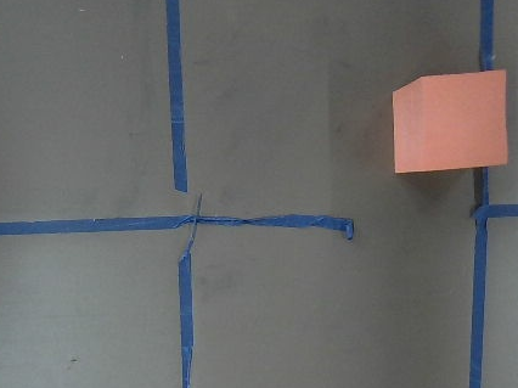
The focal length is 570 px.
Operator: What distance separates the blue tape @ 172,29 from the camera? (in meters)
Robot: 0.421
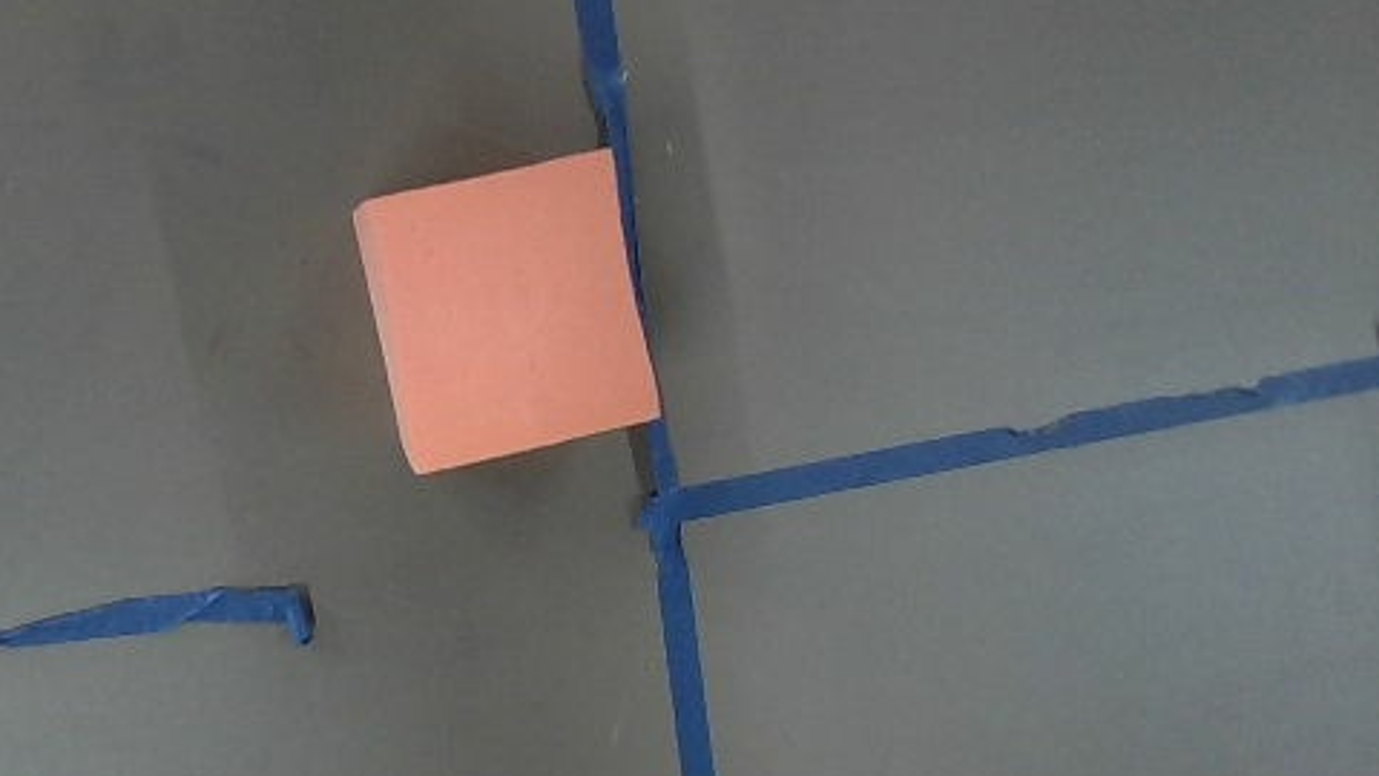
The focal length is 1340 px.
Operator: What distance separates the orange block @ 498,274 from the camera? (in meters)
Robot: 0.300
